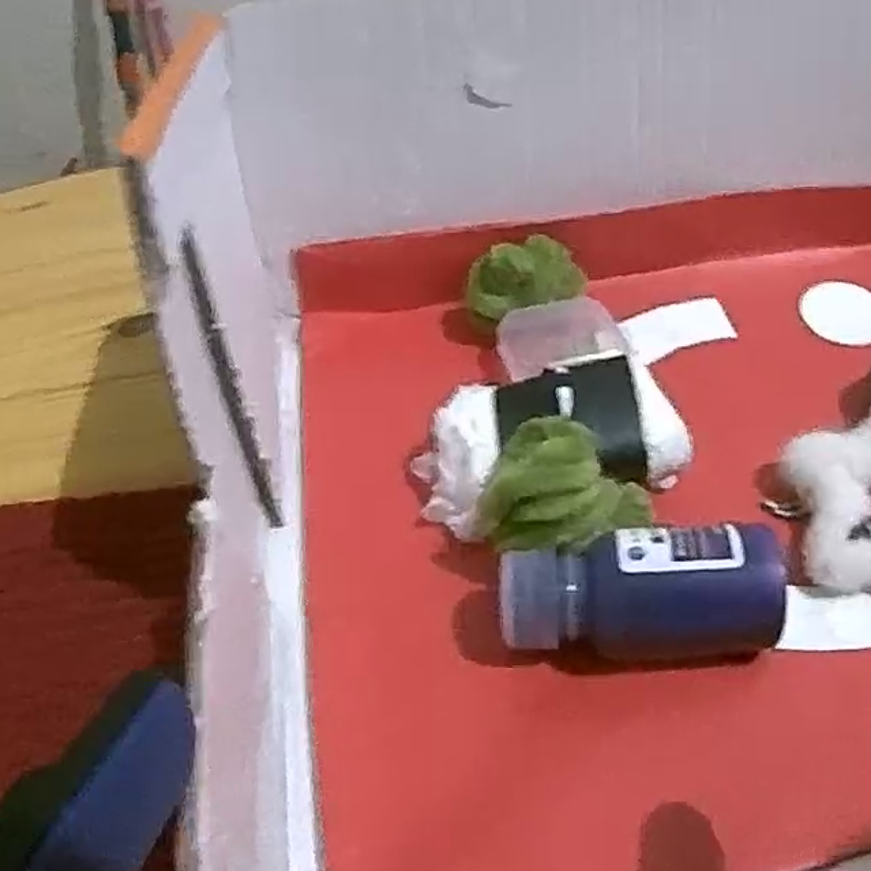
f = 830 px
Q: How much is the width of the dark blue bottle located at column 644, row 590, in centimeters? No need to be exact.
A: 3 cm
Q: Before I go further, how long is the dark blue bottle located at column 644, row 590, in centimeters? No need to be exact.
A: 6 cm
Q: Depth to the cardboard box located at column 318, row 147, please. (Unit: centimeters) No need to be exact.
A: 23 cm
